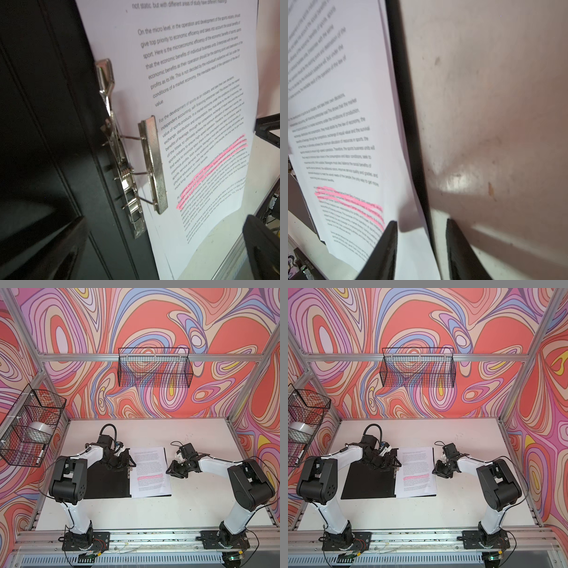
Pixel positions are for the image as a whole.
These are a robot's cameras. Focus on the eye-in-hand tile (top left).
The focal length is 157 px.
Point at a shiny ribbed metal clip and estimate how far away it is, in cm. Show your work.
Position in the image: (154, 164)
Edge pixels: (111, 150), (158, 141)
Apparent span = sqrt((158 - 111)^2 + (150 - 141)^2) = 48 px
True span ≈ 3.2 cm
Depth = focal length * true span / apparent span = 157 * 3.2 / 48 = 10.5 cm
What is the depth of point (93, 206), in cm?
10.7
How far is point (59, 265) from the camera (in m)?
0.074
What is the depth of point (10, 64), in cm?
6.8
